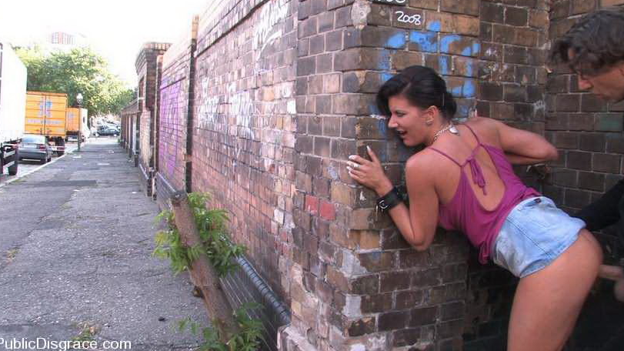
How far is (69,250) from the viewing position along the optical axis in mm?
7736

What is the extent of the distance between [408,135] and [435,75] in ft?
0.94

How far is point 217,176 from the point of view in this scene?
20.8 feet

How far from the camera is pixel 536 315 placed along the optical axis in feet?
6.73

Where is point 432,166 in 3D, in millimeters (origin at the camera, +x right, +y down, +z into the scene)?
(491, -36, 2205)

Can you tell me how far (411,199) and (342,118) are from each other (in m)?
0.51

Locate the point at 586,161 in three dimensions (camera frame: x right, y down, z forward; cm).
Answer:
(147, -8, 288)

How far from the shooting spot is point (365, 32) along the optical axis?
2412mm

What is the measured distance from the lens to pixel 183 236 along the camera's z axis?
348 centimetres

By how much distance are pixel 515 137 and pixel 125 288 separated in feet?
16.3

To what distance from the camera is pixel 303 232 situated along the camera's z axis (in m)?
2.95

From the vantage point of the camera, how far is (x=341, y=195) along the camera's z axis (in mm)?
2565

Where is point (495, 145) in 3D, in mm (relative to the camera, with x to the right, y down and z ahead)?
(847, -137, 2495)

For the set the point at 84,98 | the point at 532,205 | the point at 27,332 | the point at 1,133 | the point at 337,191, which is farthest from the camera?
the point at 84,98

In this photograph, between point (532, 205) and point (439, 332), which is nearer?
point (532, 205)

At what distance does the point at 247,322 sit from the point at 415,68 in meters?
2.27

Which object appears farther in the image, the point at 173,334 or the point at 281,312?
the point at 173,334

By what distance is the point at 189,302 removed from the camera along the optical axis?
5787 millimetres

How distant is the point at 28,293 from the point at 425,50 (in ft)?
17.2

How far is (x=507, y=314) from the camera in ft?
10.1

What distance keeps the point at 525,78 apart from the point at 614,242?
38.9 inches

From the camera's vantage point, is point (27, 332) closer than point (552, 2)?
No

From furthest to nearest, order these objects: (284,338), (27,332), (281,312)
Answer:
(27,332), (281,312), (284,338)
